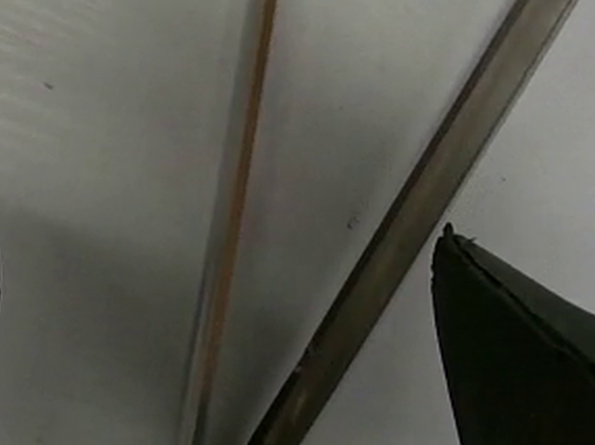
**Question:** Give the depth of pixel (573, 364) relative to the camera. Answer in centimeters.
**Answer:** 9.1 cm.

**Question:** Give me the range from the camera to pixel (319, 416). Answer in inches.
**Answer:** 8.0 in.

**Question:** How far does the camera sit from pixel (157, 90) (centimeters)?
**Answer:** 16.9 cm.

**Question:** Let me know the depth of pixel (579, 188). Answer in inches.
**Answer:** 7.5 in.

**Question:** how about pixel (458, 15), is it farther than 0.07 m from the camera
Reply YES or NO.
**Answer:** YES.

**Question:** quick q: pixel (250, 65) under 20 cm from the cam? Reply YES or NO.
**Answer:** YES.

